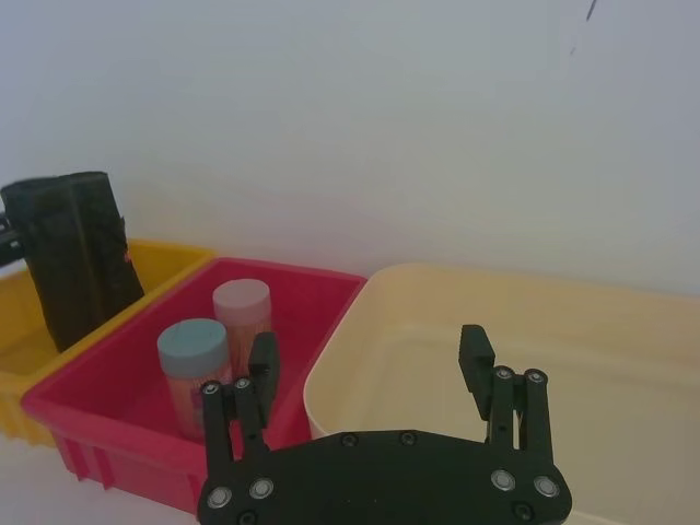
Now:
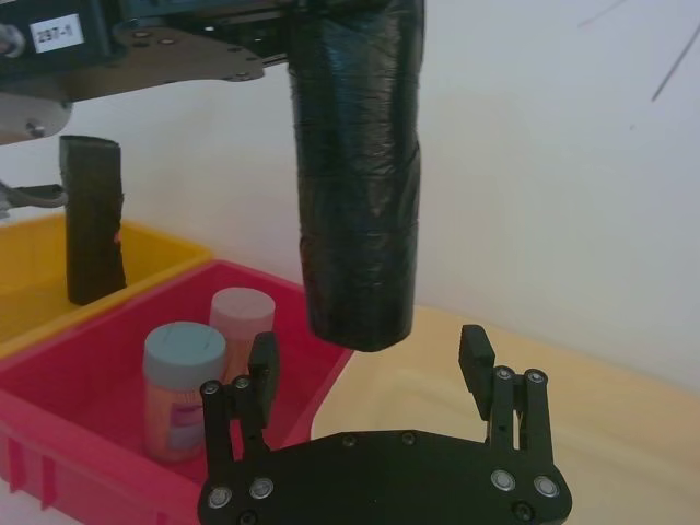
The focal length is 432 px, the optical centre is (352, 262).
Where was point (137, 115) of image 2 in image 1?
[120, 140]
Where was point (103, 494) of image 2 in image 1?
[146, 470]
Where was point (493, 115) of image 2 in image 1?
[439, 70]
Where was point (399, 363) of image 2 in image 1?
[400, 319]
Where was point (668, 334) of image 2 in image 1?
[648, 245]
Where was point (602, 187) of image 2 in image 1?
[556, 118]
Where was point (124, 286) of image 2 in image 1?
[142, 295]
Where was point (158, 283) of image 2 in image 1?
[166, 290]
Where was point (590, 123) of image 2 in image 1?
[531, 58]
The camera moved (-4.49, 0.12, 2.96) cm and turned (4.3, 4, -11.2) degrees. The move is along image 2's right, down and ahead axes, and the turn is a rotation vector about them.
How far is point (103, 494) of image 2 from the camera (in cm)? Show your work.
Match in image 1: (146, 470)
Lens distortion: small
Corrected for the turn = (146, 470) rotated by (-4.3, -4, 11.2) degrees = (56, 470)
Parallax in x = 56 − 103 = -47 px
Pixels from centre = 56 − 352 = -296 px
Depth = (focal length × move right − pixels from centre × move ahead) ÷ parallax = (432 × (-4.49) − (-296) × 2.96) ÷ (-47) = (-1939.68 − (-876.16)) ÷ (-47) = -1063.52 ÷ (-47) = 22.6 cm
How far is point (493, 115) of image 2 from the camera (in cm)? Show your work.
Match in image 1: (439, 70)
Lens distortion: small
Corrected for the turn = (439, 70) rotated by (-4.3, -4, 11.2) degrees = (437, 126)
Parallax in x = 437 − 493 = -56 px
Pixels from centre = 437 − 352 = 85 px
Depth = (focal length × move right − pixels from centre × move ahead) ÷ parallax = (432 × (-4.49) − 85 × 2.96) ÷ (-56) = (-1939.68 − 251.6) ÷ (-56) = -2191.28 ÷ (-56) = 39.1 cm
